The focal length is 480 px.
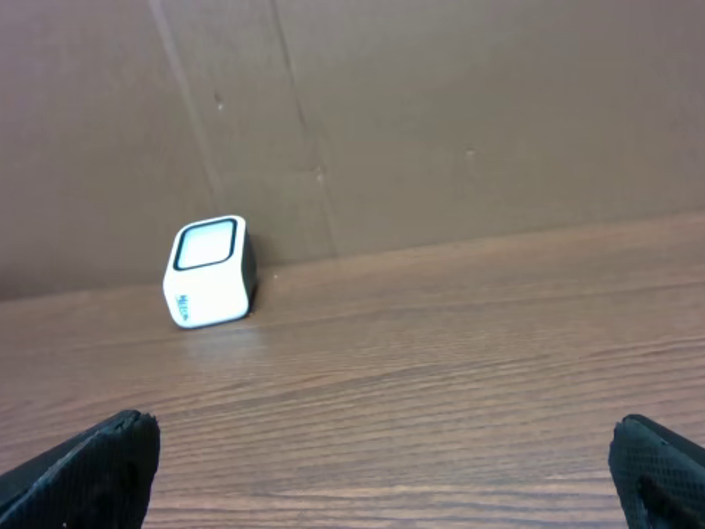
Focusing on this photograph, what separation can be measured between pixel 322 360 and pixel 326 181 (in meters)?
0.262

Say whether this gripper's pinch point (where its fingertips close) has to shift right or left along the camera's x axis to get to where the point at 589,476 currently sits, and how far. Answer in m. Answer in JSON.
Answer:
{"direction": "right", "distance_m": 0.136}

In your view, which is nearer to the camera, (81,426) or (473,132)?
(81,426)

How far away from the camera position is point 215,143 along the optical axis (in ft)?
2.042

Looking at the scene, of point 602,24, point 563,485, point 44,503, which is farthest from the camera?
point 602,24

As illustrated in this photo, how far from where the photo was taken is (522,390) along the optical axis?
0.355 m

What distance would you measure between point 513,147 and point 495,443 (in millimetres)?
374

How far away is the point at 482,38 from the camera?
0.518 meters

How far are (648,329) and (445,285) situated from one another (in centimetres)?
20.6

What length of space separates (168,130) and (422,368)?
450mm

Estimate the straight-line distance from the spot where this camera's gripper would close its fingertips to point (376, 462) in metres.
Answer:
0.252

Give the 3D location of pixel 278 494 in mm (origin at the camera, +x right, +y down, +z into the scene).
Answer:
(-49, 153, 321)

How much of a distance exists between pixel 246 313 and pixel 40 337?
0.286 metres

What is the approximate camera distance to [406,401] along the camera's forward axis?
0.373 metres

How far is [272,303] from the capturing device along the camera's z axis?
579mm

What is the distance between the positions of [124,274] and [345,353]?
449 millimetres

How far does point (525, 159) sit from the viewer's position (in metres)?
0.567

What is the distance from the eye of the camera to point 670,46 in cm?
48.9

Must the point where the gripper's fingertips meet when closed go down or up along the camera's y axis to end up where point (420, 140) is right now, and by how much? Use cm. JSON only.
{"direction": "up", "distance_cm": 18.6}

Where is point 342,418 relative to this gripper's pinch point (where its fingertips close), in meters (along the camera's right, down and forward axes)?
(-0.013, 0.085, 0.277)

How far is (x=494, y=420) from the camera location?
1.091 feet

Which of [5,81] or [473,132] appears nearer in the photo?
[473,132]

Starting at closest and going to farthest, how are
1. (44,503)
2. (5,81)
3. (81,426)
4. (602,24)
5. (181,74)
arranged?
(44,503), (81,426), (602,24), (181,74), (5,81)

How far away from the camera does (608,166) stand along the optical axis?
1.817 ft

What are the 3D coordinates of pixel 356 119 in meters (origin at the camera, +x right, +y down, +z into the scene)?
(0.005, -0.176, 0.580)

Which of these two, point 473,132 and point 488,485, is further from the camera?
point 473,132

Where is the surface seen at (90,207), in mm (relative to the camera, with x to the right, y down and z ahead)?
(-369, -80, 698)
